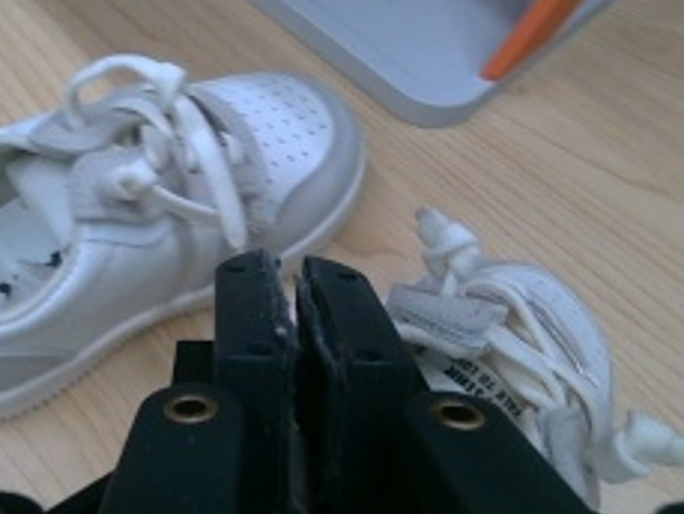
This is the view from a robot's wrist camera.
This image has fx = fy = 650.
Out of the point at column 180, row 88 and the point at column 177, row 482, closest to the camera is the point at column 177, row 482.
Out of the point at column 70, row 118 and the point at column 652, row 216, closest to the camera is the point at column 70, row 118.
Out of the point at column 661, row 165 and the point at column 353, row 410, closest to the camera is the point at column 353, row 410.
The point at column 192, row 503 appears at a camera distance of 0.057 m.
